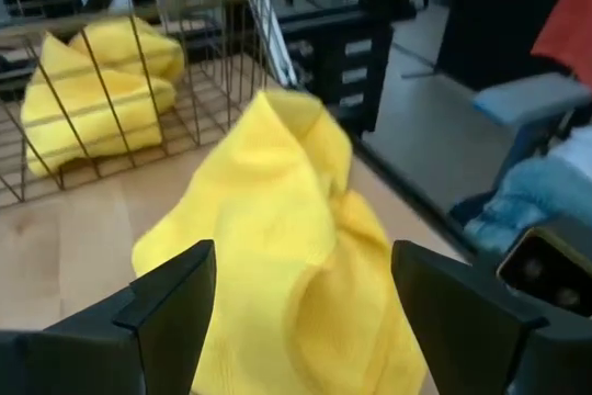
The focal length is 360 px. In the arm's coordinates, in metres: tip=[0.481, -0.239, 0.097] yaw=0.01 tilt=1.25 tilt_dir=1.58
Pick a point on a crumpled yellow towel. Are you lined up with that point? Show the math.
Crumpled yellow towel: at (282, 252)
Where the gripper would land if it went straight down: (304, 317)
Offset right in the picture: about -0.008 m
Offset up in the picture: about 0.032 m
Picture right, in the arm's axes = (cos(yaw), sin(yaw)) = (cos(0.01), sin(0.01)) = (1.000, 0.010)
Picture up, in the arm's axes = (-sin(yaw), cos(yaw)) = (-0.010, 1.000)
Move = offset right * picture right + offset up * picture up = -0.008 * (1.000, 0.010) + 0.032 * (-0.010, 1.000) = (-0.008, 0.032) m
Goal = tip + move = (0.481, -0.239) + (-0.008, 0.032) = (0.473, -0.207) m
Length of the move = sqrt((-0.008)^2 + 0.032^2) = 0.033 m
Lined up (within 0.02 m)? 0.033 >= 0.02, so no
